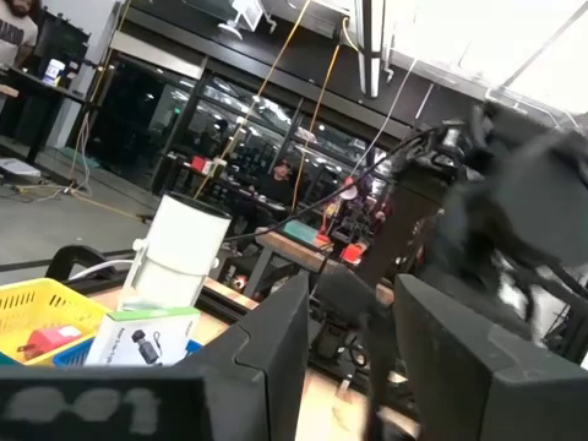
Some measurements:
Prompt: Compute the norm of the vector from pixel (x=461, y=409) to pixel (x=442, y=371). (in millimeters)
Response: 8 millimeters

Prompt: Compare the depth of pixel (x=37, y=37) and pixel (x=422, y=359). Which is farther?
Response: Pixel (x=37, y=37)

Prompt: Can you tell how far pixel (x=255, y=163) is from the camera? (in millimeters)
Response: 4945 millimeters

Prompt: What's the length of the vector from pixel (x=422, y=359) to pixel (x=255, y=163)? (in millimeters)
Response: 4941 millimeters

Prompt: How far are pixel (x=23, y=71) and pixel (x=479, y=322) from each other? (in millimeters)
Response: 4531 millimeters

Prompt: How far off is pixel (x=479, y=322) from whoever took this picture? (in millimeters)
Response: 73 millimeters

